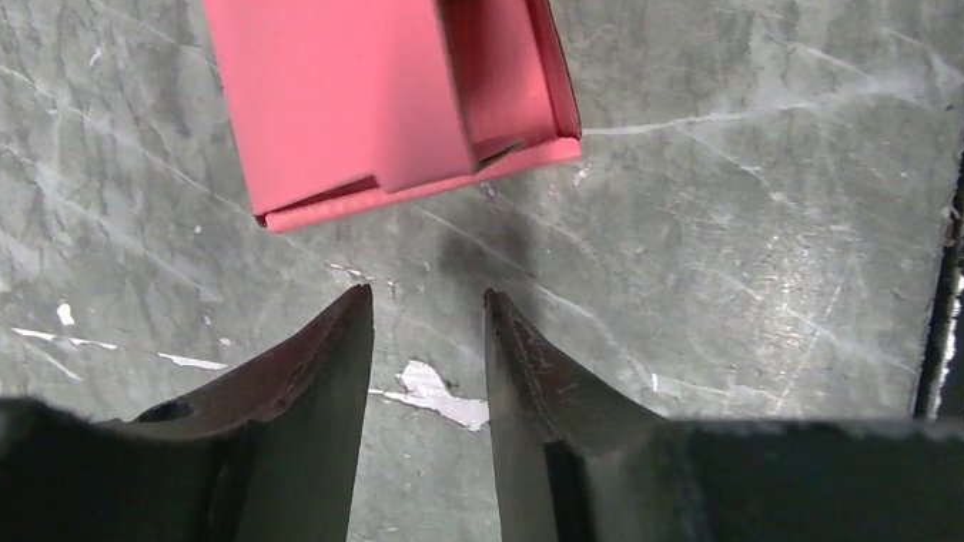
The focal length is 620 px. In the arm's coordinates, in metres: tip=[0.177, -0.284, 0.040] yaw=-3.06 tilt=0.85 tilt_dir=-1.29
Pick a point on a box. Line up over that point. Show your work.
Box: pixel (428, 26)
Where the gripper would land: (455, 284)
Offset right in the picture ≈ 0.007 m (as if seen from straight overhead; perspective puts the point's pixel left of the landing spot)
Offset up in the picture ≈ 0.059 m
Picture right, in the arm's axes = (cos(yaw), sin(yaw)) = (cos(-3.06), sin(-3.06)) = (-0.997, -0.082)
Picture up, in the arm's axes = (-sin(yaw), cos(yaw)) = (0.082, -0.997)
Move = offset right · picture right + offset up · picture up = 0.007 · (-0.997, -0.082) + 0.059 · (0.082, -0.997) = (-0.002, -0.059) m
Target = tip + move = (0.177, -0.284) + (-0.002, -0.059) = (0.175, -0.343) m
Distance to move = √((-0.002)² + (-0.059)²) = 0.059 m
Lined up before moving (within 0.02 m)? 0.059 ≥ 0.02, so no
